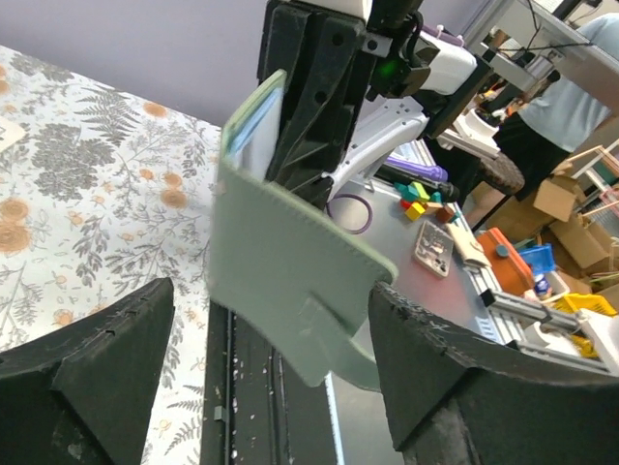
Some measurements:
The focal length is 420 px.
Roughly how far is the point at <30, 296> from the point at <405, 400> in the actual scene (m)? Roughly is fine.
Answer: 0.42 m.
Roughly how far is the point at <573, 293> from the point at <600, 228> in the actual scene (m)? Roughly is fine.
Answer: 0.74 m.
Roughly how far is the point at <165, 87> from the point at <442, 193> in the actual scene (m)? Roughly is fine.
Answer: 0.65 m.
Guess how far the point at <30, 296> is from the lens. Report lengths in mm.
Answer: 393 mm.
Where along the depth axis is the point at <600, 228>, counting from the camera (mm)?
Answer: 3250 mm.
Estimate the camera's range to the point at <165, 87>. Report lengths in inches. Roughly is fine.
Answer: 29 in.
